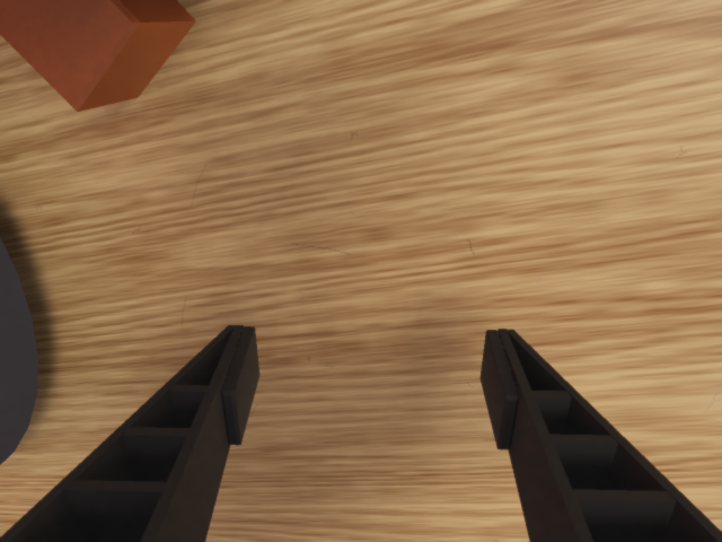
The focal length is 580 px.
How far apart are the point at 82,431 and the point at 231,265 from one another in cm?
8.9

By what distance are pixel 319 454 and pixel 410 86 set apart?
110 mm

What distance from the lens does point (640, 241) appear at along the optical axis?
13.1cm

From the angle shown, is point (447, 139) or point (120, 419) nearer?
point (447, 139)

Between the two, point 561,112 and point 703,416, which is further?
point 703,416

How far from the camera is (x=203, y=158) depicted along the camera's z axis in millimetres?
146

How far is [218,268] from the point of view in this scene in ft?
0.52

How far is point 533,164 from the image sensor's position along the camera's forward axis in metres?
0.13

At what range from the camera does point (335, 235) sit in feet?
0.48

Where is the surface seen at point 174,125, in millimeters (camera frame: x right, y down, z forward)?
(-46, -36, 145)

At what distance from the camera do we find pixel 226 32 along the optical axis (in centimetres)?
13.3

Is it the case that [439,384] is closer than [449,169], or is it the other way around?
[449,169]

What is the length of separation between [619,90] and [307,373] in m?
0.10

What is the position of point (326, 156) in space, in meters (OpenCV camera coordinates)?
(-0.008, -0.027, 0.139)

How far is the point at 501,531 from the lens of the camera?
0.17 meters

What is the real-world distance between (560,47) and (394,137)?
3.9 centimetres

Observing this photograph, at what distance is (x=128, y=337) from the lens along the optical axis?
175 millimetres
